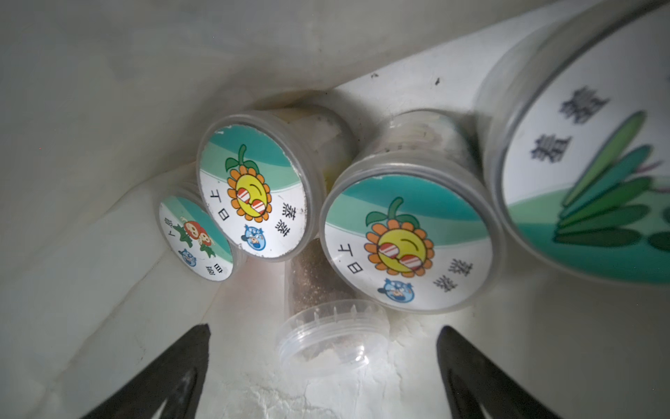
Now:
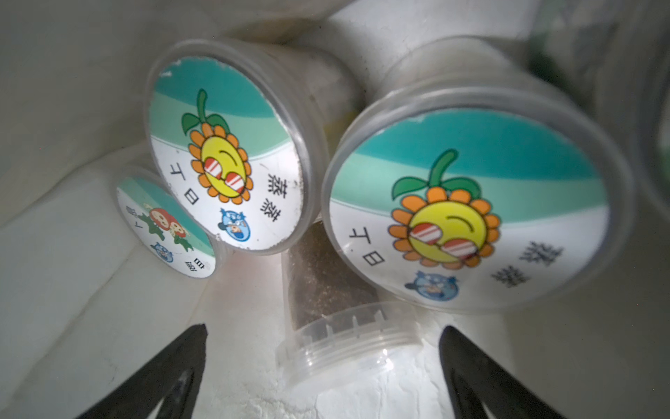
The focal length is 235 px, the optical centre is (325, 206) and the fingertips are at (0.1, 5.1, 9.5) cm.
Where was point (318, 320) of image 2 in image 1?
[308, 309]
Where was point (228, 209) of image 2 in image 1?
[251, 225]
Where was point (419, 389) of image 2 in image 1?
[387, 379]
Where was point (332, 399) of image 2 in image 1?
[319, 389]
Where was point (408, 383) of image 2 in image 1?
[379, 376]
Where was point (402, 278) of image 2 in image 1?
[375, 284]
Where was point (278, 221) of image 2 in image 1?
[287, 236]
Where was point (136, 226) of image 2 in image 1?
[170, 234]
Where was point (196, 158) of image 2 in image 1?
[231, 187]
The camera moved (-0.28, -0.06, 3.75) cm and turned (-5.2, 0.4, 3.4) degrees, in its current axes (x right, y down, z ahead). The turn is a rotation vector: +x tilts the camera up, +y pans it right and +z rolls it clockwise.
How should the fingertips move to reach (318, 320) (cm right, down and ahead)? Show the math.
Same point in image 1: (308, 309)
Lens distortion: small
Corrected for the turn = (308, 309) rotated by (5.2, -0.4, -3.4) degrees = (312, 285)
Parallax in y = 285 - 320 = -35 px
Pixels from centre = 285 - 206 = 79 px
Depth = (focal length * move down - pixels from centre * move ahead) / parallax = (235 * (-0.06) - 79 * 3.75) / (-35) = (-14.1 - 296.25) / (-35) = -310.35 / (-35) = 8.9 cm
Right of the camera ~ -0.3 cm
Down from the camera ~ 4.0 cm
Offset = (right, down, depth) - fingertips = (-0.3, 4.0, 8.9) - (0.1, 5.1, 9.5) = (-0.4, -1.1, -0.6) cm
Between the fingers? maybe
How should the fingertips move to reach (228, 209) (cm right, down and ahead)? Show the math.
Same point in image 1: (251, 225)
Lens distortion: small
Corrected for the turn = (251, 225) rotated by (5.2, -0.4, -3.4) degrees = (250, 208)
Parallax in x = 250 - 228 = 22 px
Pixels from centre = 250 - 325 = -75 px
Depth = (focal length * move right - pixels from centre * move ahead) / parallax = (235 * (-0.28) - (-75) * 3.75) / 22 = (-65.8 - (-281.25)) / 22 = 215.45 / 22 = 9.8 cm
Right of the camera = (x - centre x) * depth / focal length = (228 - 325) * 9.8 / 235 = -4.0 cm
Down from the camera = (y - centre y) * depth / focal length = (209 - 206) * 9.8 / 235 = 0.1 cm
Offset = (right, down, depth) - fingertips = (-4.0, 0.1, 9.8) - (0.1, 5.1, 9.5) = (-4.1, -5.0, 0.3) cm
Between the fingers? no
